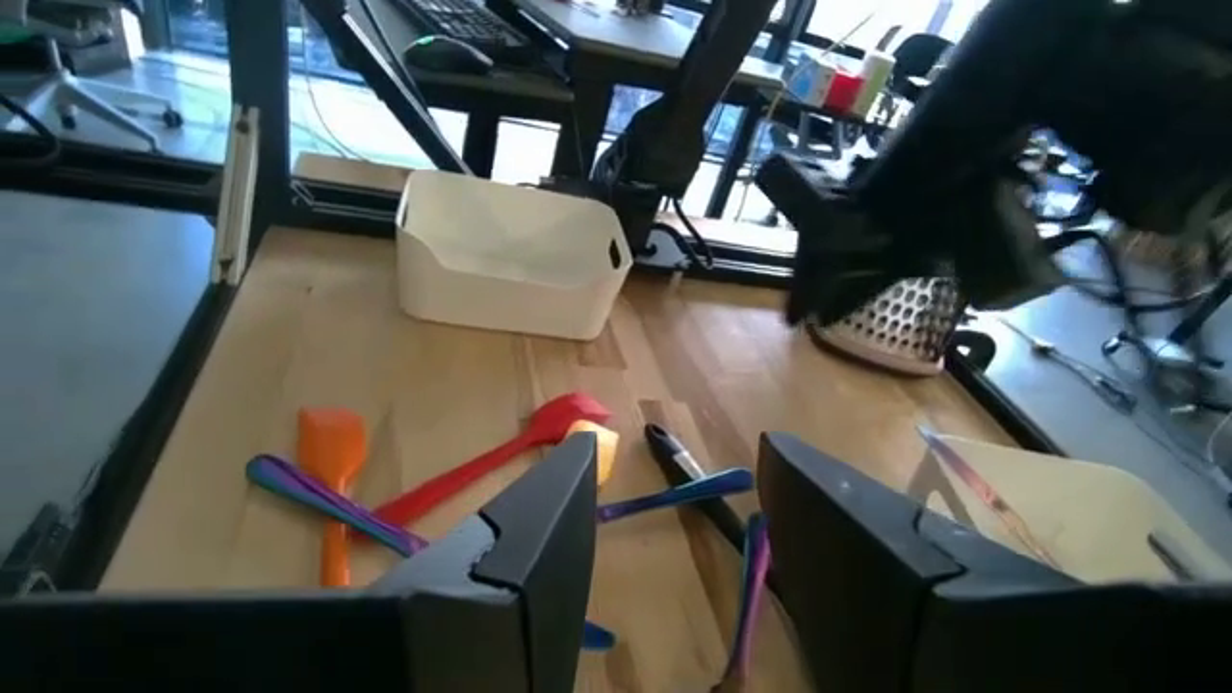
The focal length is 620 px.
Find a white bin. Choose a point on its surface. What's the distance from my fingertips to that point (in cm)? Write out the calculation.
Where the fingertips would meet: pixel (688, 451), depth: about 10.9 cm
White bin: pixel (511, 255), depth: about 62.8 cm
Ahead = object depth - fingertip depth = 62.8 - 10.9 = 51.9 cm
Right of the fingertips: about -12.8 cm
Down from the fingertips: about -11.0 cm
Straight-line distance = sqrt(ahead^2 + right^2 + down^2) = sqrt(51.9^2 + (-12.8)^2 + (-11.0)^2) = 54.6 cm
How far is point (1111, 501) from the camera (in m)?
0.480
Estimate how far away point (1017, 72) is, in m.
0.263
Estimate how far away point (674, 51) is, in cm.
112.1
